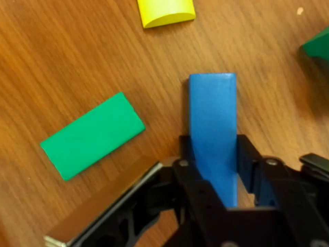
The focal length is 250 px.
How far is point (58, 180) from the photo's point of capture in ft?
0.569

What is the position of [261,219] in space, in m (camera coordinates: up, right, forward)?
(-0.034, 0.035, 0.089)

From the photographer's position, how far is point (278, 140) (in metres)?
0.178

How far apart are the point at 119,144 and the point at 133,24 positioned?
83mm

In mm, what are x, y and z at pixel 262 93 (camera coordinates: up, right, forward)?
(21, 70, 177)

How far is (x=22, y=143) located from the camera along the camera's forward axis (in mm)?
171

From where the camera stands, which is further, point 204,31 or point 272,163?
point 204,31

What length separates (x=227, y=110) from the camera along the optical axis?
15.8 centimetres

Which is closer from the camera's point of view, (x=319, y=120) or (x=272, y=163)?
(x=272, y=163)

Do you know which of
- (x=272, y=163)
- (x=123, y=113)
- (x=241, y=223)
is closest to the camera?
(x=241, y=223)

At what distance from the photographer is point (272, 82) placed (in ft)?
0.582

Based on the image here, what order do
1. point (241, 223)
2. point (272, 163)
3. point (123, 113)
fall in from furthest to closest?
1. point (123, 113)
2. point (272, 163)
3. point (241, 223)

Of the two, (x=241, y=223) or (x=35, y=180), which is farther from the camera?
(x=35, y=180)

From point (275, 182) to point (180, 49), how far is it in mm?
111

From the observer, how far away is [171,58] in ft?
0.572

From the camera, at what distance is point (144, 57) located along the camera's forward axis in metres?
0.175

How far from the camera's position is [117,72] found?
175 millimetres

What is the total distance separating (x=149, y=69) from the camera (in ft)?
0.574

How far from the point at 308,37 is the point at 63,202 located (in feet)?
0.682

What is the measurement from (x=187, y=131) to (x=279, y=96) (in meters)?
0.071

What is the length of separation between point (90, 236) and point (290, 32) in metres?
0.181

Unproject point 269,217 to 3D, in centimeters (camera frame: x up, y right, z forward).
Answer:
(-3.4, 3.8, 9.0)

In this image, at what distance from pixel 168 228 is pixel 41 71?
138mm
